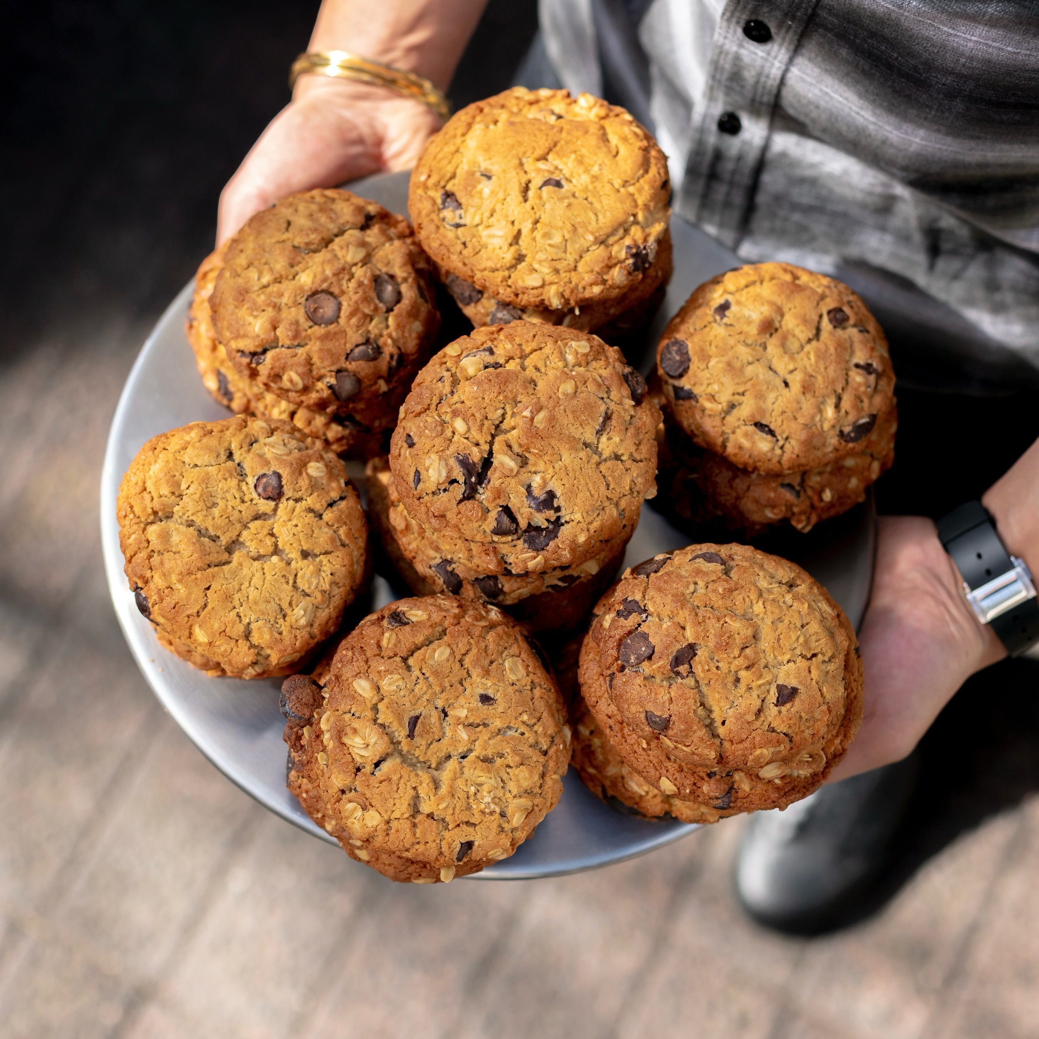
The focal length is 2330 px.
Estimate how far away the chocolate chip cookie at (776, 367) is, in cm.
86.9
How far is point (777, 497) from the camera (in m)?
0.893
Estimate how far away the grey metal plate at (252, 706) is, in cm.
89.3
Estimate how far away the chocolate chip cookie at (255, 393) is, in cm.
90.9
